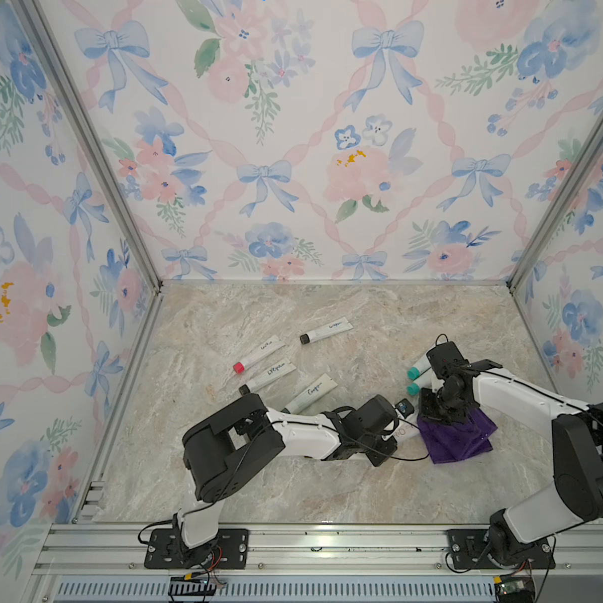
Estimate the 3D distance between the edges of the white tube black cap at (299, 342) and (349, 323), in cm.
16.5
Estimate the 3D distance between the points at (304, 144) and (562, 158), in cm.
64.8
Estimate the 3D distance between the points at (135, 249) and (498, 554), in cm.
116.8
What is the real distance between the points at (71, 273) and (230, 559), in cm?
70.0
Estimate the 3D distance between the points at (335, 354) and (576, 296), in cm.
65.2
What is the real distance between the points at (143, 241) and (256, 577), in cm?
93.0
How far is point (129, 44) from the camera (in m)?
0.762
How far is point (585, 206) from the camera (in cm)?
95.5
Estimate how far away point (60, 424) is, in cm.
80.2
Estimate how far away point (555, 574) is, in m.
0.732
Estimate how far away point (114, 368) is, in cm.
104.4
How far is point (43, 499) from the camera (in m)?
0.762
